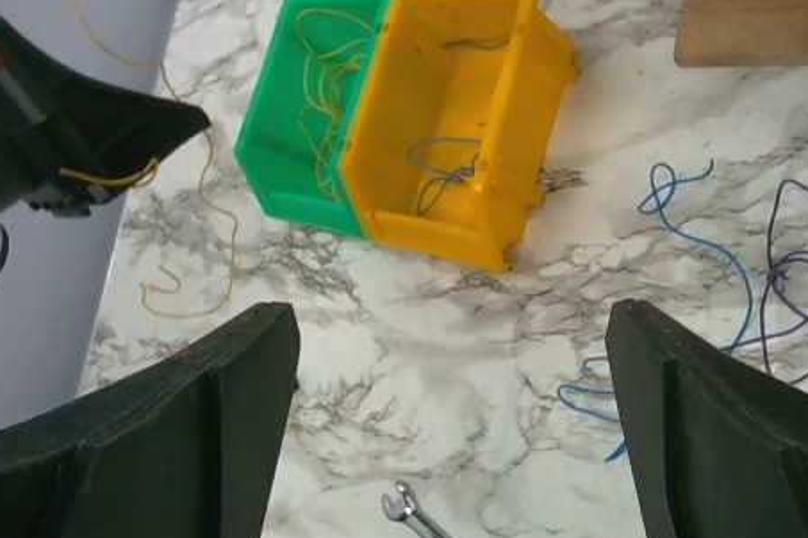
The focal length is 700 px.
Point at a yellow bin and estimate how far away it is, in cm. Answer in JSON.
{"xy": [471, 70], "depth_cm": 53.8}
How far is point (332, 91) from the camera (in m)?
0.591
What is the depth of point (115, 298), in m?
0.733
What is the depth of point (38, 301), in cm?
74.7
